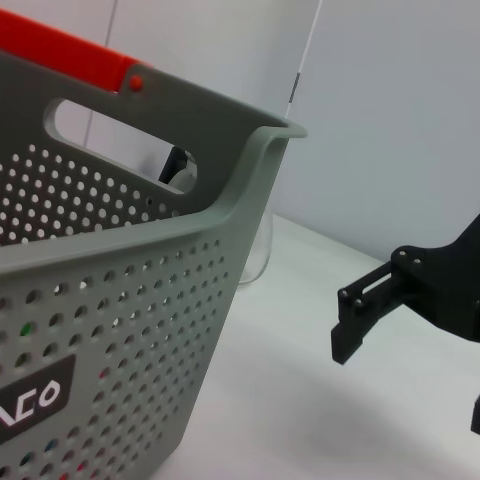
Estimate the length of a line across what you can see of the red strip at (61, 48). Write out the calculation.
True span: about 2.2 cm
Edge pixels: (54, 69), (67, 34)
Span in pixels = sqrt((67 - 54)^2 + (69 - 34)^2) = 37 px
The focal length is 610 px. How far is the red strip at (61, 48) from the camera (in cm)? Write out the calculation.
Distance = focal length * true span / span in pixels = 610 * 2.2 / 37 = 36.3 cm
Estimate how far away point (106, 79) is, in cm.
36.2
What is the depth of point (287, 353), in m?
0.484
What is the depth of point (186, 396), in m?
0.305
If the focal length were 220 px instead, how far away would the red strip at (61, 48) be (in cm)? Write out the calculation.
Distance = focal length * true span / span in pixels = 220 * 2.2 / 37 = 13.1 cm
